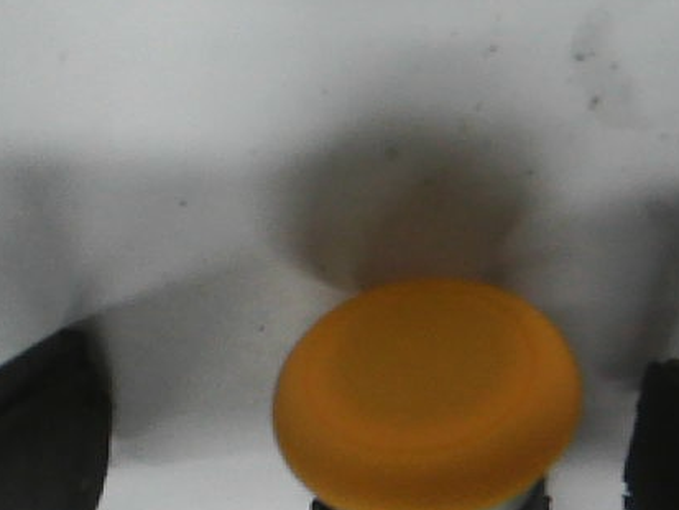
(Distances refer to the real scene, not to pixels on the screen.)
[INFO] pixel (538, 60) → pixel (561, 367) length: 4 cm
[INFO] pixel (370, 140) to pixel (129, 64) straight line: 3 cm
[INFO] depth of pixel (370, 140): 10 cm
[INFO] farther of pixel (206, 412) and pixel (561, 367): Pixel (206, 412)
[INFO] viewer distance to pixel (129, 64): 10 cm
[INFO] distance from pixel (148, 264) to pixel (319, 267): 2 cm
